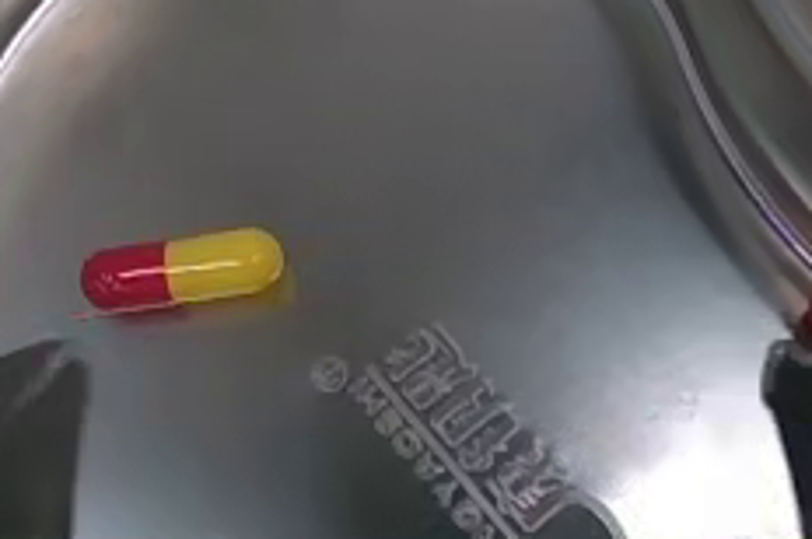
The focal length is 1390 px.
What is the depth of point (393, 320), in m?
0.152
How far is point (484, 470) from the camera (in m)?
0.145
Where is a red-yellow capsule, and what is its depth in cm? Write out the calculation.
Position in the image: (215, 264)
Edges: (81, 286), (282, 256)
Span in the image = sqrt((282 - 81)^2 + (286 - 256)^2) = 203 px
Real span ≈ 2.3 cm
Depth = focal length * real span / span in the image = 1390 * 2.3 / 203 = 15.7 cm
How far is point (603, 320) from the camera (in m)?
0.147
